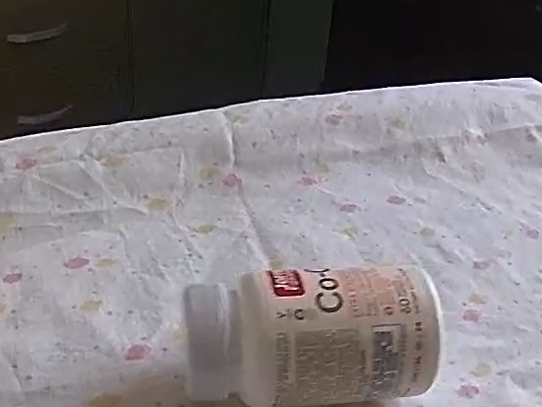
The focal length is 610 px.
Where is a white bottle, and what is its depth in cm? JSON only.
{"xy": [315, 336], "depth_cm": 18.1}
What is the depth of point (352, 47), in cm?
129.2
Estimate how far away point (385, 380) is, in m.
0.19
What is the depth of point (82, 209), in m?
0.28
